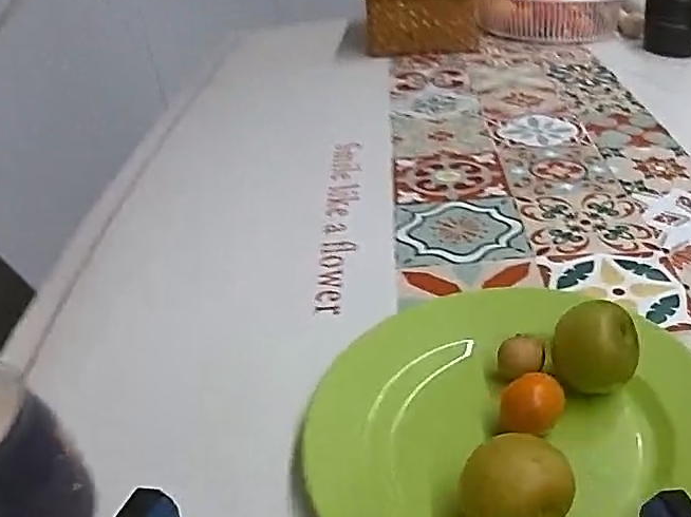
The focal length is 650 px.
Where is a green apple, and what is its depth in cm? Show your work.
Position in the image: (594, 347)
Opposite edges: (580, 393), (612, 302)
Span in pixels = sqrt((612 - 580)**2 + (393 - 302)**2) = 96 px
Physical span ~ 5.1 cm
Distance from the camera = focal length * physical span / span in pixels = 650 * 5.1 / 96 = 34.5 cm
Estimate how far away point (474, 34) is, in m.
0.882
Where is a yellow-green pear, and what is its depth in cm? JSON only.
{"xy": [516, 489], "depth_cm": 26.2}
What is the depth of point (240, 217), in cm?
55.0
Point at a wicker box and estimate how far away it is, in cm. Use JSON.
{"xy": [421, 7], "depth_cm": 84.5}
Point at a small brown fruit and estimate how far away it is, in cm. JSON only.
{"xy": [521, 358], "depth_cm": 35.6}
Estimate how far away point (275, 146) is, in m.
0.665
